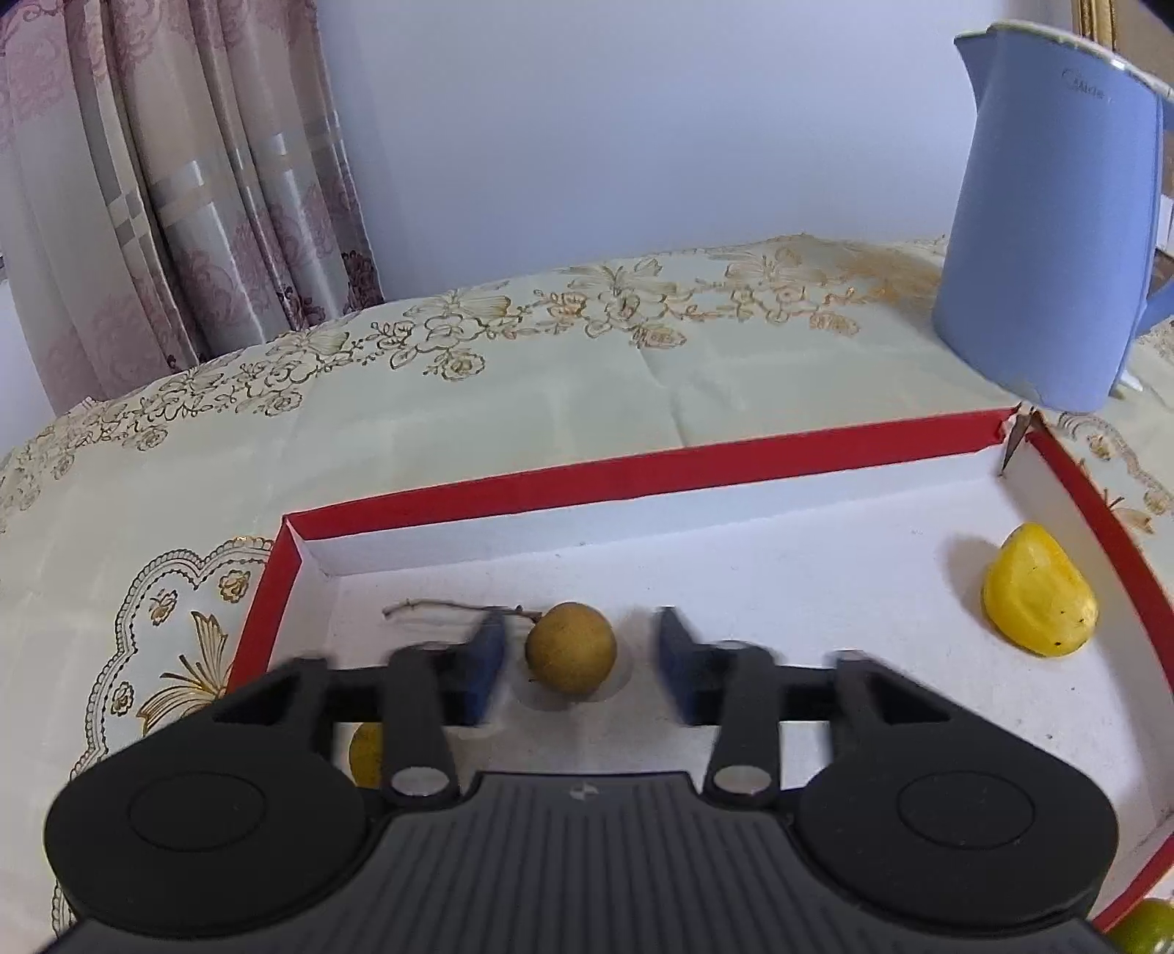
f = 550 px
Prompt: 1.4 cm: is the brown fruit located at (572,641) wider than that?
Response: yes

